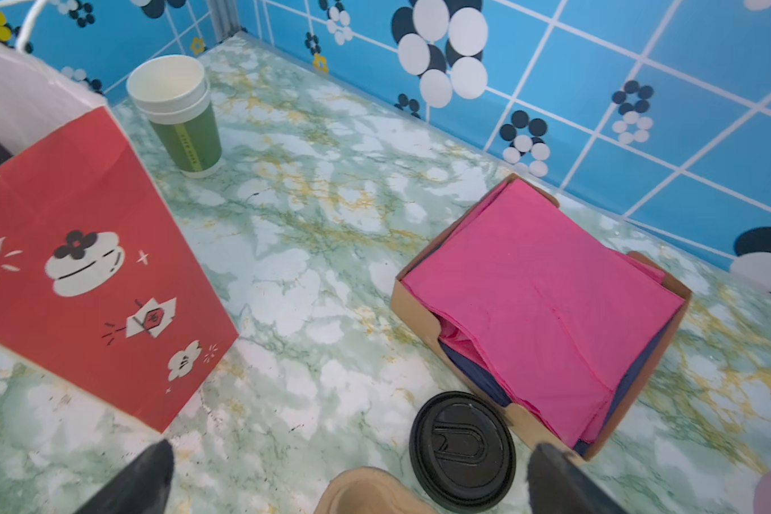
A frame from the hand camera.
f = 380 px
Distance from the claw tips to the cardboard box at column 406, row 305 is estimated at 30 cm.
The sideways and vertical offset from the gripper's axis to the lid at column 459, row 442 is 10 cm to the right and 20 cm down.
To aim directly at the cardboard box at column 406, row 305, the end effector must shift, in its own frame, down.
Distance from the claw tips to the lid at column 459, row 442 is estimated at 28 cm.
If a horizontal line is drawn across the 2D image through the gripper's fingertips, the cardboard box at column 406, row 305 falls above it.
